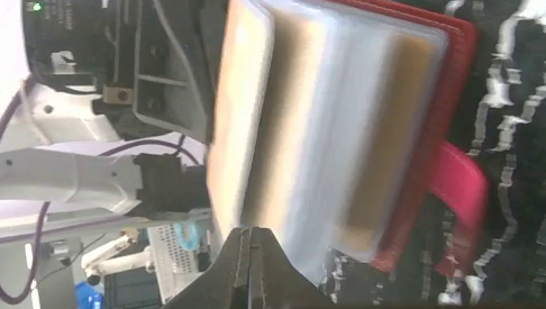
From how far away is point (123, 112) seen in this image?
1.318 ft

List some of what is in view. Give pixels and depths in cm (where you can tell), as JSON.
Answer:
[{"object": "orange-gold credit card", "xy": [242, 115], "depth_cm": 17.4}, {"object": "red cover", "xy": [448, 92]}]

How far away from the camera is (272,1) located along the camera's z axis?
0.536 ft

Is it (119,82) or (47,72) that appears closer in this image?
(119,82)

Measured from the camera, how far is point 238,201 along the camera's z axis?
0.183m

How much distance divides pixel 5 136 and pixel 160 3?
252 mm

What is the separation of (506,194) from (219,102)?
0.118 metres

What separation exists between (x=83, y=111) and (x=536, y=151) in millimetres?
352

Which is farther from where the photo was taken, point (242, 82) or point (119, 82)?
point (119, 82)

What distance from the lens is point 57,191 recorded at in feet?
1.812

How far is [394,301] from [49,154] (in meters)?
0.445

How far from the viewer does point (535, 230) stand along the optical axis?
0.145m

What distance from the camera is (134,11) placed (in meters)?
0.274

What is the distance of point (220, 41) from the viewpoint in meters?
0.241

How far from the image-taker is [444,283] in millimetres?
195

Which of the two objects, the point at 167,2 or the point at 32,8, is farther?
the point at 32,8

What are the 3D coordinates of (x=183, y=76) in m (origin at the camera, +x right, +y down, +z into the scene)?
(-0.045, -0.039, 0.246)

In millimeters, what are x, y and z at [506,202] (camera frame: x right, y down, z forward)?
(74, 15, 156)
